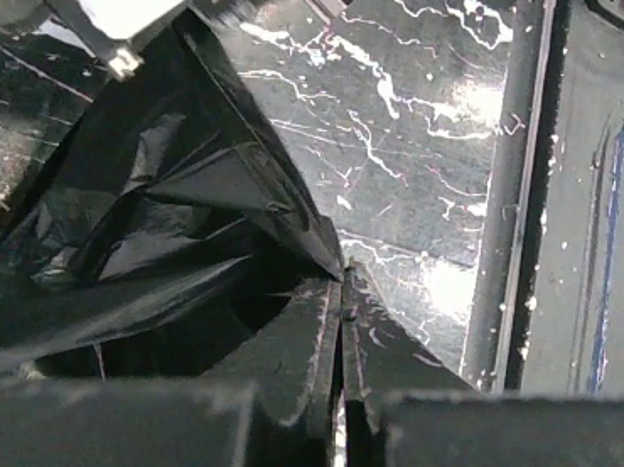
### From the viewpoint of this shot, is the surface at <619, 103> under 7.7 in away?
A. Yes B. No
B

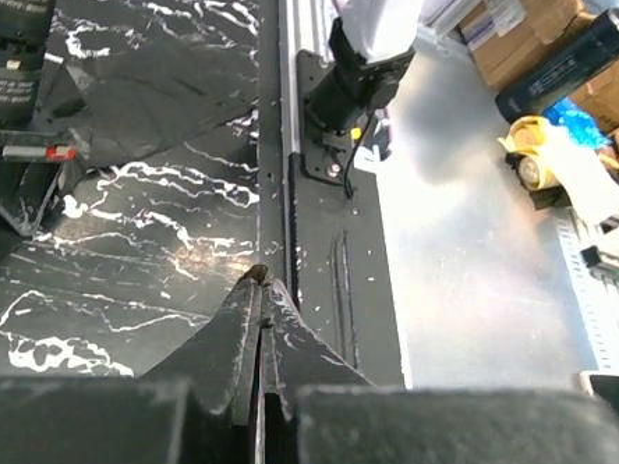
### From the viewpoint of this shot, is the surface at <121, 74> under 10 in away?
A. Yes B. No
B

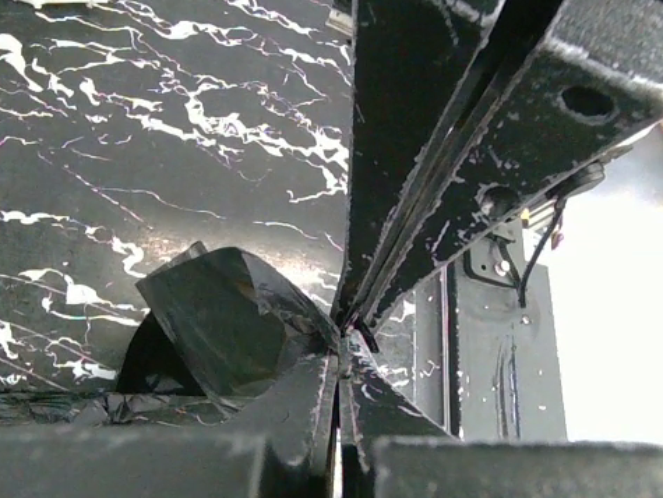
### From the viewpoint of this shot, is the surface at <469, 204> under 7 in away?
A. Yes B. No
A

